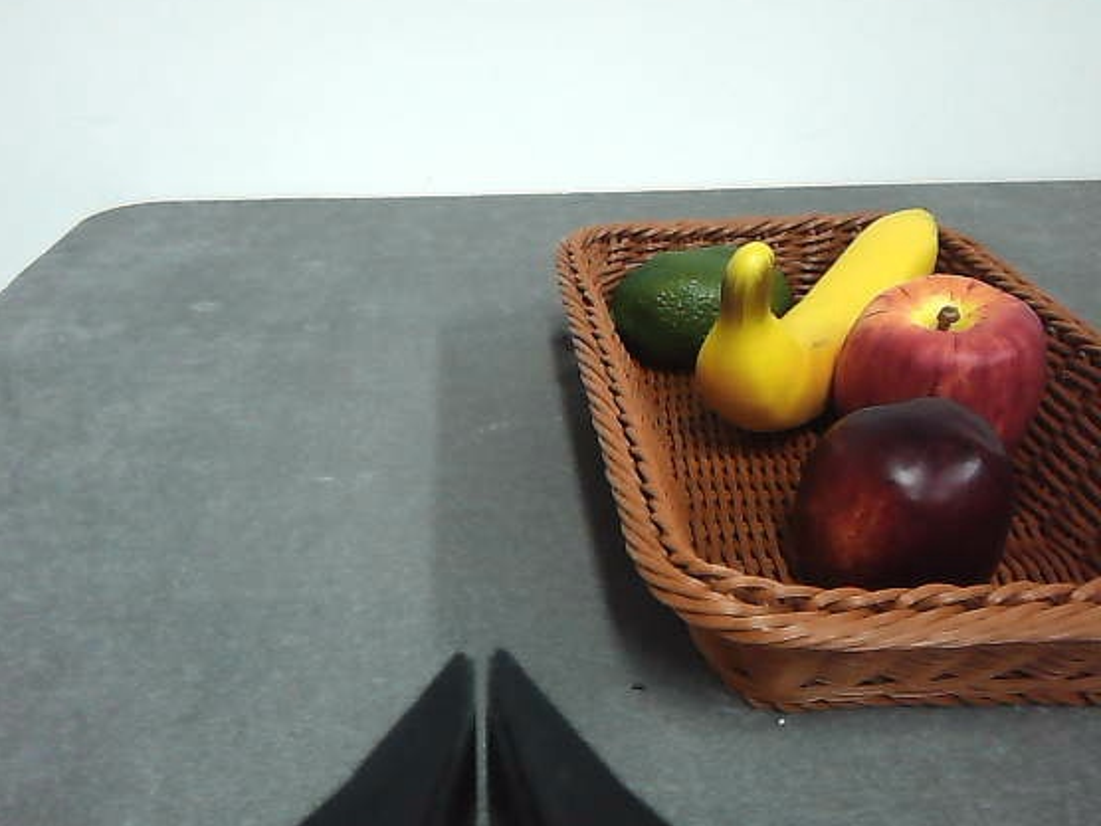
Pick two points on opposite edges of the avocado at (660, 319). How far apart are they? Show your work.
True span ≈ 5.3 cm
Edge pixels: (649, 364), (678, 252)
Apparent span = √((678 - 649)² + (364 - 252)²) = 116 px
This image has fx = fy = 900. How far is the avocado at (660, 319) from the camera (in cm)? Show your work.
Depth = focal length × true span / apparent span = 900 × 5.3 / 116 = 41.1 cm
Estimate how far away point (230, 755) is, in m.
0.257
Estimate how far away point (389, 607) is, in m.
0.309
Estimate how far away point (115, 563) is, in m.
0.332
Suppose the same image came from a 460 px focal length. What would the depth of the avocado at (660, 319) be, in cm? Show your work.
Depth = focal length × true span / apparent span = 460 × 5.3 / 116 = 21.0 cm
